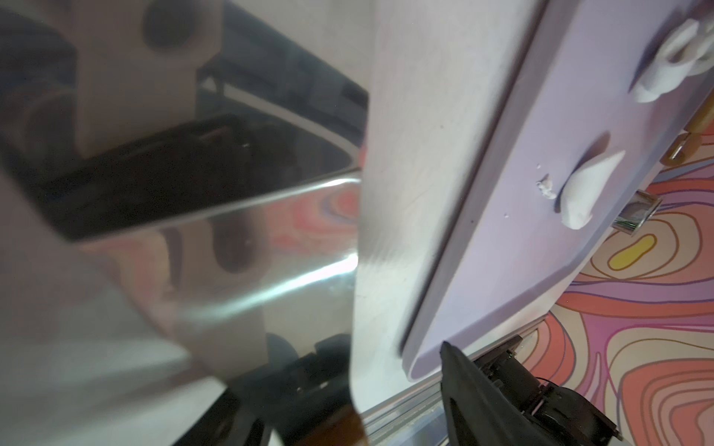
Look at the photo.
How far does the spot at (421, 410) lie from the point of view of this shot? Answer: 29.1 centimetres from the camera.
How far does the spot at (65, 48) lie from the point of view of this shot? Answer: 3.9 centimetres from the camera.
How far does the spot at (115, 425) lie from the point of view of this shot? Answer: 8.0 centimetres from the camera.
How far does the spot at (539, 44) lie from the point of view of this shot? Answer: 8.8 centimetres from the camera.
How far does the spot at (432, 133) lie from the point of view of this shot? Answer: 8.6 centimetres from the camera.
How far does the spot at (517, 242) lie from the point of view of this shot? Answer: 18.4 centimetres from the camera.
